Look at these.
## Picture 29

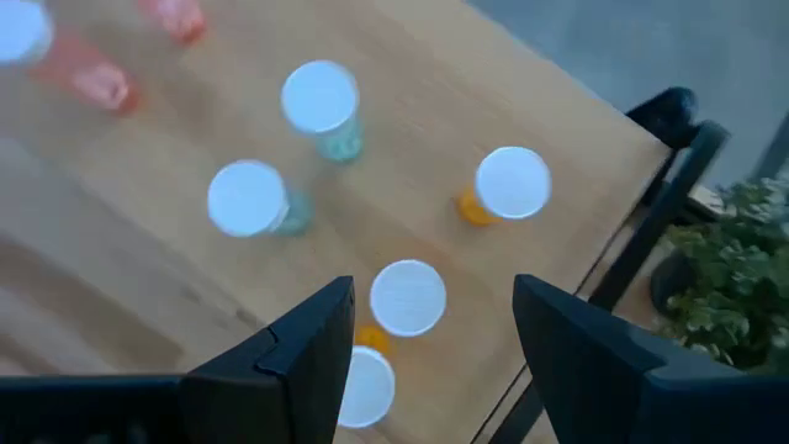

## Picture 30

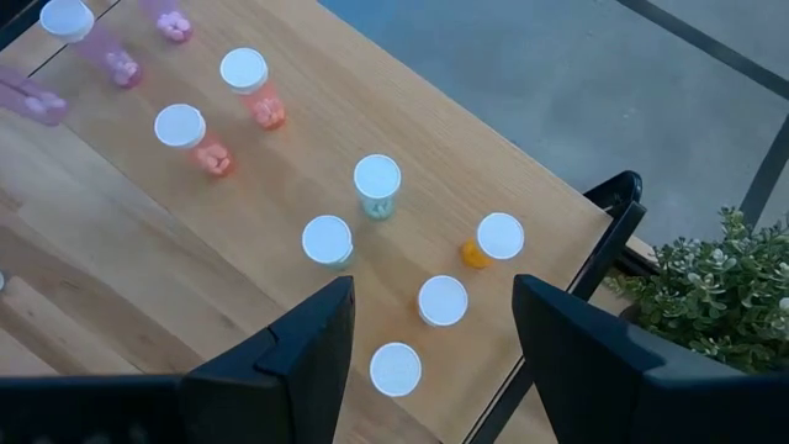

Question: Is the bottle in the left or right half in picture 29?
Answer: Left

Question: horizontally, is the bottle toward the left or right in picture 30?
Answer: Left

